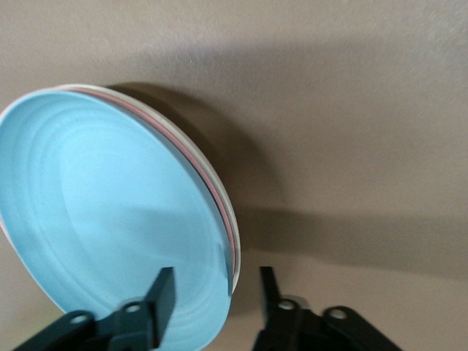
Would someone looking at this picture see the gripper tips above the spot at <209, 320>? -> yes
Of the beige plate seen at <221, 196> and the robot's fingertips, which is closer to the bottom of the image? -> the robot's fingertips
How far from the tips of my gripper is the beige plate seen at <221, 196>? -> 5.0 cm
